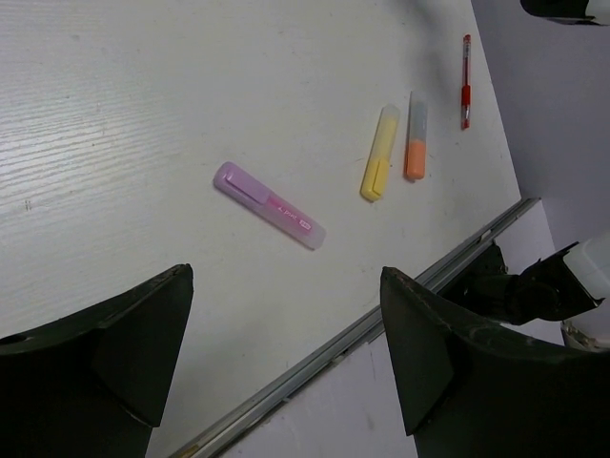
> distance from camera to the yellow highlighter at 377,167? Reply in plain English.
Roughly 40.6 cm from the viewpoint.
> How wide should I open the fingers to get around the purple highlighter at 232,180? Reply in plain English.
Looks like 2.1 cm.
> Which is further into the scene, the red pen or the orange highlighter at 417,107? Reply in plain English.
The farther one is the red pen.
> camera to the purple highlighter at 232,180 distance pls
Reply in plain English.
30.3 cm.
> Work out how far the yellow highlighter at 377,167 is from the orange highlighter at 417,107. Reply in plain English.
Estimated: 12.0 cm.
